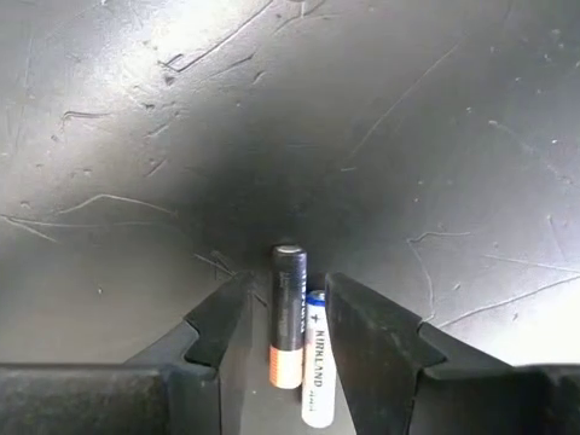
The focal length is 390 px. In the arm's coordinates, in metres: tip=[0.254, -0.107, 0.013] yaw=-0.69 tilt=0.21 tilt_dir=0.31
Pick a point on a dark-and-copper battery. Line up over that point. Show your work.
Dark-and-copper battery: pixel (288, 314)
Where the gripper would land: (286, 288)
Offset right in the picture ≈ 0.001 m
Offset up in the picture ≈ -0.009 m
Picture right, in the arm's axes = (cos(yaw), sin(yaw)) = (cos(-0.69), sin(-0.69)) = (0.771, -0.637)
Picture up, in the arm's axes = (-sin(yaw), cos(yaw)) = (0.637, 0.771)
Move = offset right × picture right + offset up × picture up = 0.001 × (0.771, -0.637) + (-0.009) × (0.637, 0.771) = (-0.005, -0.008) m
Target = tip + move = (0.254, -0.107) + (-0.005, -0.008) = (0.249, -0.115) m
Distance to move = √((-0.005)² + (-0.008)²) = 0.009 m
Lined up already (within 0.02 m)? 0.009 < 0.02, so yes
